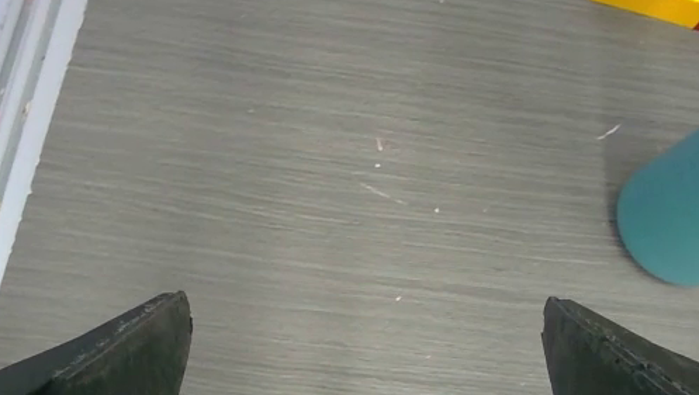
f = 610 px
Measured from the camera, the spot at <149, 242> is 430 mm away.
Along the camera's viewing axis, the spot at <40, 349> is 402 mm out.
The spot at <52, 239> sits 427 mm from the camera.
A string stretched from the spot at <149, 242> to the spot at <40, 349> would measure 98 mm.
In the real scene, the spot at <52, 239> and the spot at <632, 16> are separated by 497 mm, point to point.
